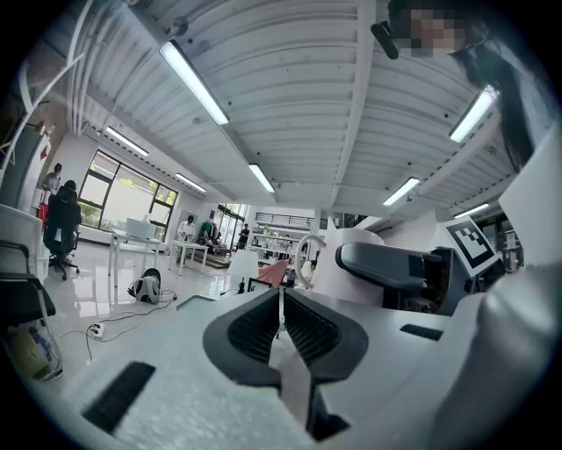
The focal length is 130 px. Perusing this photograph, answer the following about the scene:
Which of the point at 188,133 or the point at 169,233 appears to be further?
the point at 169,233

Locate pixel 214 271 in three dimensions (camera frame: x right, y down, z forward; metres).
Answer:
(-2.087, 1.528, 3.819)

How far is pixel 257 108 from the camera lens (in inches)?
60.36

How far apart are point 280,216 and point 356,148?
3428 millimetres

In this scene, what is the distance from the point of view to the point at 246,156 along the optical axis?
2464 millimetres

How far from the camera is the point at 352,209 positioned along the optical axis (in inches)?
163.09

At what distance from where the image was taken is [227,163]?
3.031m

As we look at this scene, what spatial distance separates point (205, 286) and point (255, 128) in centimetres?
320.1

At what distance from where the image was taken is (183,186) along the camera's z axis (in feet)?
15.058

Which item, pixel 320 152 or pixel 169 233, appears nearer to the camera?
pixel 320 152

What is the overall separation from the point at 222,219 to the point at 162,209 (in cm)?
251.7

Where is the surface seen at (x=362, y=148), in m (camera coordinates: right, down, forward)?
(1.419, -1.289, 1.905)

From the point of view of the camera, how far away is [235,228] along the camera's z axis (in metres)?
5.479

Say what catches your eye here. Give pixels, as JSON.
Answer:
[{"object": "cup", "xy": [330, 286]}]

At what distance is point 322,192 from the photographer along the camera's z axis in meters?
3.744

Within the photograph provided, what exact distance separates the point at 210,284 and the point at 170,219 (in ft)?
12.298

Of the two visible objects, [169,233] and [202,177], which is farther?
[169,233]

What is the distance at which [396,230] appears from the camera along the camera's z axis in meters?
4.408
